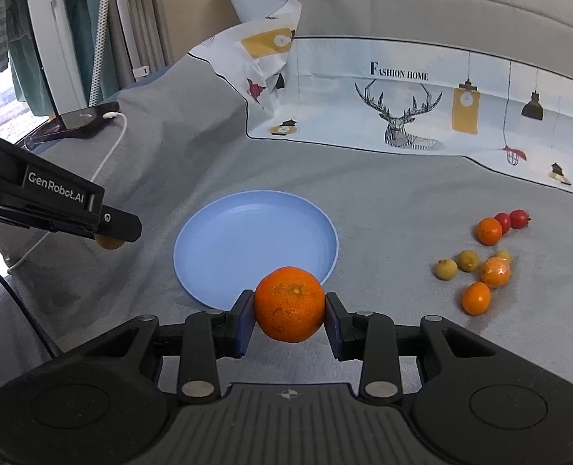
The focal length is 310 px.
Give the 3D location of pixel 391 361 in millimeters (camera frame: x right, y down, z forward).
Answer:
(25, 31, 68)

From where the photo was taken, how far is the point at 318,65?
609 millimetres

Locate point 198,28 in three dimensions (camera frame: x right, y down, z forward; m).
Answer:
(-0.290, -0.660, 0.829)

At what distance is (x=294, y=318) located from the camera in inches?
4.68

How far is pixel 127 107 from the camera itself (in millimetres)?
362

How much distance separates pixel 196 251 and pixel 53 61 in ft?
3.15

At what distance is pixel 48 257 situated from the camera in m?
0.25

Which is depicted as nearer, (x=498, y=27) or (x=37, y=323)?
(x=37, y=323)

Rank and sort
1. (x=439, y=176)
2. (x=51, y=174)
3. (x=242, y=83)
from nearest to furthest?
(x=51, y=174), (x=439, y=176), (x=242, y=83)

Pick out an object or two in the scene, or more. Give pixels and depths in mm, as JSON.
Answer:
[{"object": "mandarin", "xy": [289, 310], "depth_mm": 119}]

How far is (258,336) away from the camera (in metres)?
0.30

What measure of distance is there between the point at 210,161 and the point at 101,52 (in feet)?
1.58

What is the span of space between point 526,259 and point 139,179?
0.52 m

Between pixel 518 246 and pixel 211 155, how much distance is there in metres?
0.50

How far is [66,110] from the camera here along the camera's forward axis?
0.84 metres

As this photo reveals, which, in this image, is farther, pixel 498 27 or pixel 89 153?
pixel 498 27

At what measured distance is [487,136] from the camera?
0.54 m

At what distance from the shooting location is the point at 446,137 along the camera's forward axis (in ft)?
1.81
